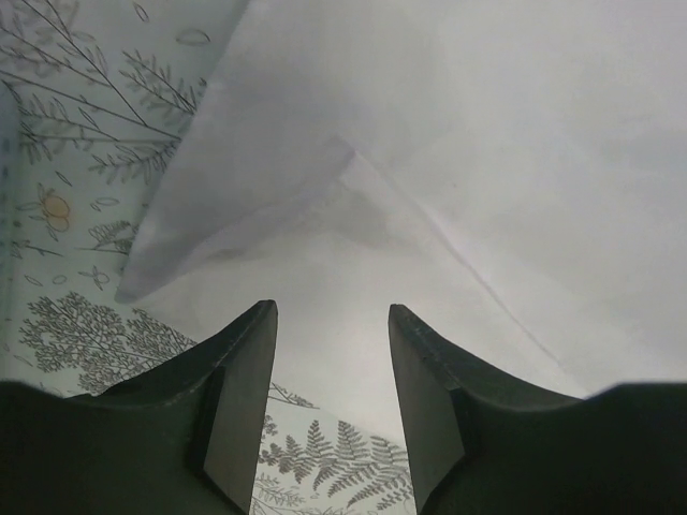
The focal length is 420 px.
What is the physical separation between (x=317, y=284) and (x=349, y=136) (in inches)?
2.71

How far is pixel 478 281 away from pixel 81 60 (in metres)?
0.18

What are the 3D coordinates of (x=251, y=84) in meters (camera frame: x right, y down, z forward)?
(-0.030, -0.064, 0.152)

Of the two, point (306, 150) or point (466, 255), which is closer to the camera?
point (306, 150)

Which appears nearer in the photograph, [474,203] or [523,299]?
[474,203]

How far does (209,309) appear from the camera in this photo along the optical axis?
20.2cm

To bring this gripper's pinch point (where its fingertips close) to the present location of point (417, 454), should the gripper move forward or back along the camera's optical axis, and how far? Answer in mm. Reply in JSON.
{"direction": "back", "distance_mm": 48}

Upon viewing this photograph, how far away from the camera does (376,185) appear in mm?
173

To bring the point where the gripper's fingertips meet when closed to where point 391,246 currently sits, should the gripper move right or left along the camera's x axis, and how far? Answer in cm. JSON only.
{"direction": "right", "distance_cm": 2.6}

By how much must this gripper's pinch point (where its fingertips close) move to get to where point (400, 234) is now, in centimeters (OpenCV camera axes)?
(3.0, -3.0, 3.6)

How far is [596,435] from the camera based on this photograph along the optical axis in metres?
0.04

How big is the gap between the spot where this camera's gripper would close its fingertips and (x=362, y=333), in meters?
0.07

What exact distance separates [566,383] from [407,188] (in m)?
0.15

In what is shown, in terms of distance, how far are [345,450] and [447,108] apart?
8.04 inches

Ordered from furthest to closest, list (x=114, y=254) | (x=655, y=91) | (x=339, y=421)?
(x=339, y=421)
(x=114, y=254)
(x=655, y=91)

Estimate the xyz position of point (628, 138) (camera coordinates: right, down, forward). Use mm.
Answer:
(118, -49, 167)

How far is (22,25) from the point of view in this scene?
14.3cm

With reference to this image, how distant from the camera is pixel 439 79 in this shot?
15.5cm

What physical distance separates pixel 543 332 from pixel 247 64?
0.608 feet

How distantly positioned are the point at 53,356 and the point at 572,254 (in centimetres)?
26.2

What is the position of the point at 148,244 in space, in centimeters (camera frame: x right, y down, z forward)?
(-7.6, -0.7, 17.2)

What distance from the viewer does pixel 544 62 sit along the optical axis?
153 mm

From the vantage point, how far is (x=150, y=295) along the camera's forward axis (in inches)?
7.69

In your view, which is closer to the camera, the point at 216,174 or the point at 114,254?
the point at 216,174

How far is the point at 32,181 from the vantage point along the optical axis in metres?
0.17

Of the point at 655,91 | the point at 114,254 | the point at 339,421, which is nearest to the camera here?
the point at 655,91

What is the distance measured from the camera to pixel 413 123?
0.16 metres
